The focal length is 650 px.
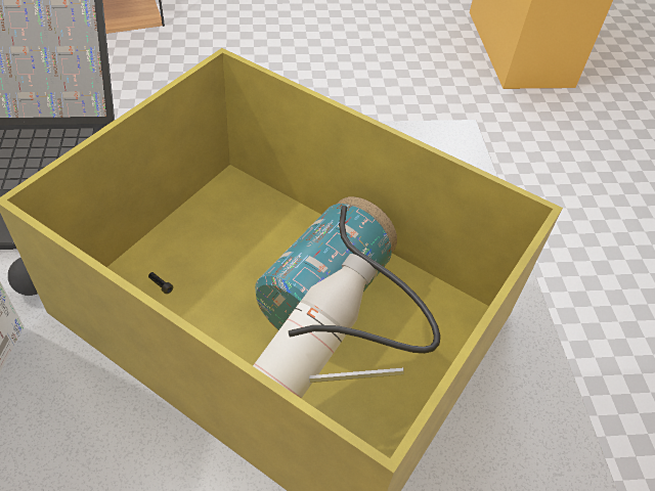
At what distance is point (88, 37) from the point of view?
828mm

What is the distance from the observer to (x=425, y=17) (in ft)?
7.64

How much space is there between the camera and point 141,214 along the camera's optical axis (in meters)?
0.73

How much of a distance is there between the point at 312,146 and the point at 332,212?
8.7 cm

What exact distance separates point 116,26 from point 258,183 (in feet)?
5.27

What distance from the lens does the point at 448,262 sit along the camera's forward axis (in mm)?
718

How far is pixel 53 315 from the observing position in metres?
0.68

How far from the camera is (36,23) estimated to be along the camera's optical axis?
0.81 m

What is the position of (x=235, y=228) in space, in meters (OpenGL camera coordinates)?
(-0.109, 0.020, -0.774)

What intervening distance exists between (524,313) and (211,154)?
411 millimetres

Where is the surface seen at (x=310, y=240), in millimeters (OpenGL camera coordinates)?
(-17, 5, -657)

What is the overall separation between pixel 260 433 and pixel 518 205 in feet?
1.02

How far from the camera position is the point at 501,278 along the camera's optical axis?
686 millimetres

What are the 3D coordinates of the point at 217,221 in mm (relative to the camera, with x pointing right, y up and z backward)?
(-132, 29, -779)

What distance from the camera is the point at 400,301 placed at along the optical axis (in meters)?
0.72

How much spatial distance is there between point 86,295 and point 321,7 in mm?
1986

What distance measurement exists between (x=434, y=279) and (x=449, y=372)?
27.5 cm

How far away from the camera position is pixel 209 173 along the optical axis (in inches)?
31.97
